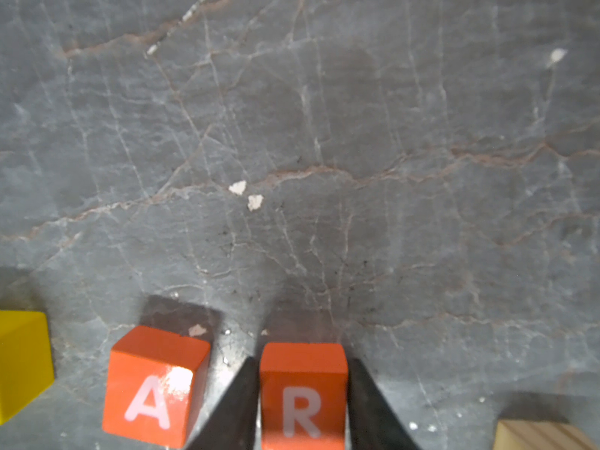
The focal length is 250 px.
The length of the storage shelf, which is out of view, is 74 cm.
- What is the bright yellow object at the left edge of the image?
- It appears to be a yellow block.
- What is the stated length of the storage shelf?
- The stated length of the storage shelf is 74 cm.
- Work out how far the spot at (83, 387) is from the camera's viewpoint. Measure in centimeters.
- 10.4cm
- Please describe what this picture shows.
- The picture shows several coloured blocks, two of them bearing letters, on a cracked dark grey surface, with the dark fingers of a gripper at the lower edge.
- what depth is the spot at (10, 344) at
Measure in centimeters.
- 8.7cm
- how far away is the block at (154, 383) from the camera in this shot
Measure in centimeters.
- 8.6cm
